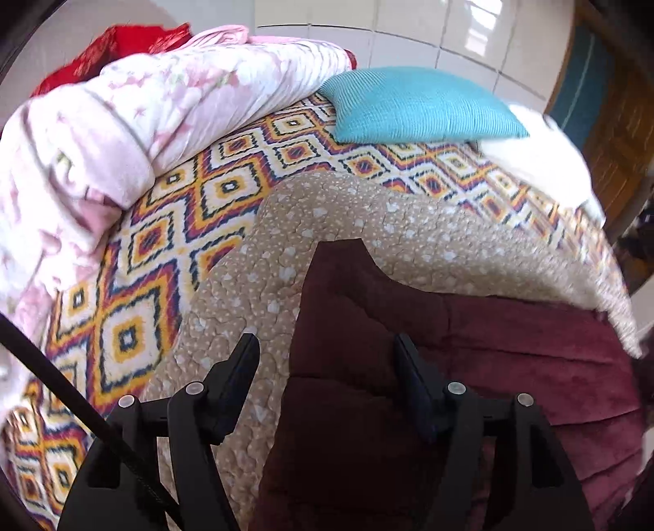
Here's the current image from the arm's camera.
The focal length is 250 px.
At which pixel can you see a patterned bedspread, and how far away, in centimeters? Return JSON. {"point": [135, 286], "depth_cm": 23.6}
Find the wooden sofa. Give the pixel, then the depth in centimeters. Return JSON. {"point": null, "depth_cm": null}
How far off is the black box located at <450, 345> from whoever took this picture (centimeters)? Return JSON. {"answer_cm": null}
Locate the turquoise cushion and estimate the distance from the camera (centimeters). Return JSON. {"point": [417, 106], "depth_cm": 36.3}
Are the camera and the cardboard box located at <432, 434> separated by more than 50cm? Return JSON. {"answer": null}
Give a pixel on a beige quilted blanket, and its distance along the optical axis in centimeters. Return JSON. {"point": [327, 213], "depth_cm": 30.9}
